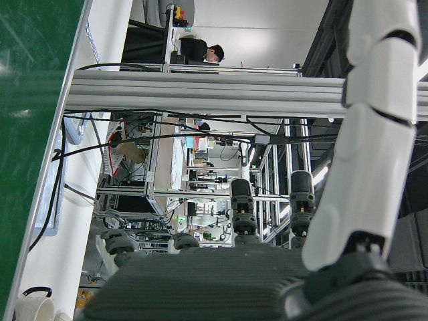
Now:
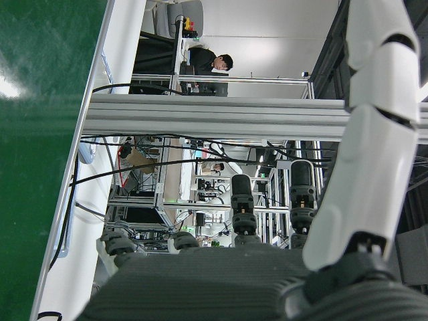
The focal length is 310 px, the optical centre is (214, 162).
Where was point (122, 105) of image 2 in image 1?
[108, 82]
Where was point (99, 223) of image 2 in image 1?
[89, 206]
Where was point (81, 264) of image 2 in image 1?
[71, 245]
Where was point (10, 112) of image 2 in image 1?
out of view
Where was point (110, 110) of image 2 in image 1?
[96, 86]
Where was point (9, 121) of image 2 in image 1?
out of view
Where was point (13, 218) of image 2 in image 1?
[2, 166]
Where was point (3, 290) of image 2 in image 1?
out of view
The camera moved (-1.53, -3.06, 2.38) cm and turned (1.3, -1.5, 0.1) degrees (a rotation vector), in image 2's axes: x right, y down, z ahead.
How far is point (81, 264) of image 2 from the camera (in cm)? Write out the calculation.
Same point in image 1: (71, 245)
Lens distortion: small
Without the rotation = (71, 245) rotated by (-1.3, 1.5, -0.1) degrees = (80, 252)
Parallax in y = 252 - 264 = -12 px
Pixels from centre = 252 - 162 = 90 px
Depth = (focal length * move down - pixels from centre * move ahead) / parallax = (310 * (-3.06) - 90 * 2.38) / (-12) = (-948.6 - 214.2) / (-12) = -1162.8 / (-12) = 96.9 cm
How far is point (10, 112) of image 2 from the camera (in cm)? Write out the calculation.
Same point in image 1: out of view, so can't triangulate
Estimated depth: about 20.8 cm
